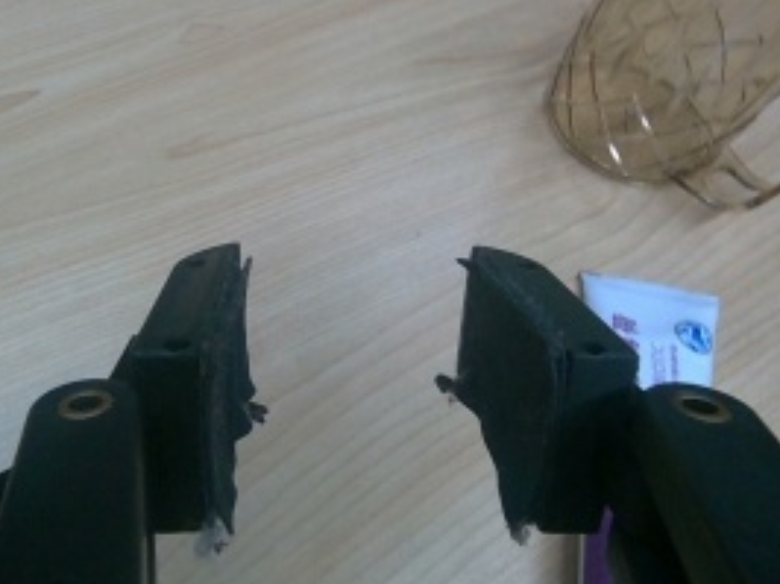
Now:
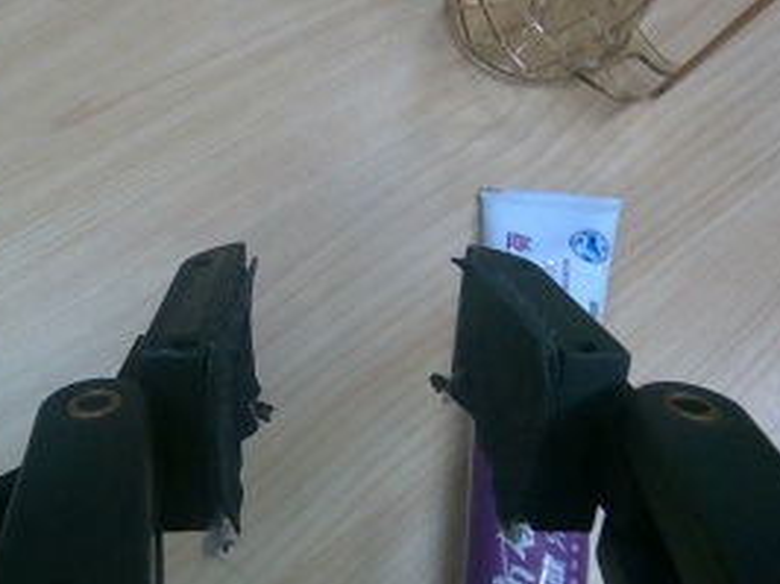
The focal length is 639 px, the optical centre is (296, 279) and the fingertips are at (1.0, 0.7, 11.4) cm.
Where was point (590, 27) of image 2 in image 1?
[694, 137]
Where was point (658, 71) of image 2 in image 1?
[747, 186]
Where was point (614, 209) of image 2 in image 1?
[713, 306]
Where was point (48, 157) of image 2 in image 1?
[158, 183]
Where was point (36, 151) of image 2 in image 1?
[146, 175]
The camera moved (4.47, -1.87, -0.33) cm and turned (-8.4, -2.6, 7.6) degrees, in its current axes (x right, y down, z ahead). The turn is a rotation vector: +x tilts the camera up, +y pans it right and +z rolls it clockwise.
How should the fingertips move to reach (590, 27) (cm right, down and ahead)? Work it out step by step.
In image 1: (694, 137)
Lens distortion: small
Corrected for the turn = (694, 137) rotated by (8.4, 2.6, -7.6) degrees = (727, -30)
Shift in x = 727 − 590 = 137 px
Pixels from centre = 727 − 296 = 431 px
Depth = (focal length × move right − pixels from centre × move ahead) / shift = (639 × 4.47 − 431 × (-0.33)) / 137 = (2856.33 − (-142.23)) / 137 = 2998.56 / 137 = 21.9 cm
Right of the camera = (x − centre x) × depth / focal length = (590 − 296) × 21.9 / 639 = 10.1 cm
Down from the camera = (y − centre y) × depth / focal length = (27 − 279) × 21.9 / 639 = -8.6 cm
From the fingertips = (right, down, depth) − fingertips = (10.1, -8.6, 21.9) − (1.0, 0.7, 11.4) = (9.1, -9.3, 10.5) cm
Between the fingers? no
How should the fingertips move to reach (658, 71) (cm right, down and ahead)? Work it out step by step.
In image 1: (747, 186)
Lens distortion: small
Corrected for the turn = (747, 186) rotated by (8.4, 2.6, -7.6) degrees = (788, 16)
Shift in x = 788 − 658 = 130 px
Pixels from centre = 788 − 296 = 492 px
Depth = (focal length × move right − pixels from centre × move ahead) / shift = (639 × 4.47 − 492 × (-0.33)) / 130 = (2856.33 − (-162.36)) / 130 = 3018.69 / 130 = 23.2 cm
Right of the camera ≈ 13.3 cm
Down from the camera ≈ -7.6 cm
From the fingertips = (right, down, depth) − fingertips = (13.3, -7.6, 23.2) − (1.0, 0.7, 11.4) = (12.3, -8.3, 11.8) cm
Between the fingers? no
